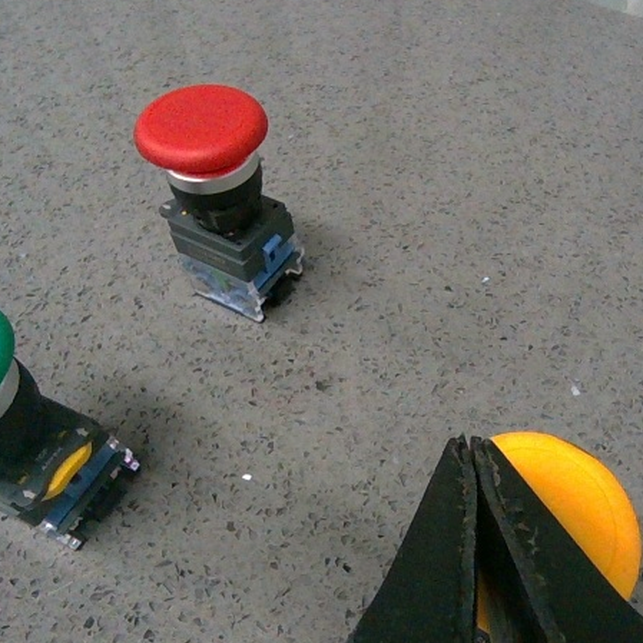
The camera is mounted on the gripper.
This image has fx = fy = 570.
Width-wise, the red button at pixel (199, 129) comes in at 3.7 centimetres.
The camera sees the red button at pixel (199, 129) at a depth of 16.4 centimetres.
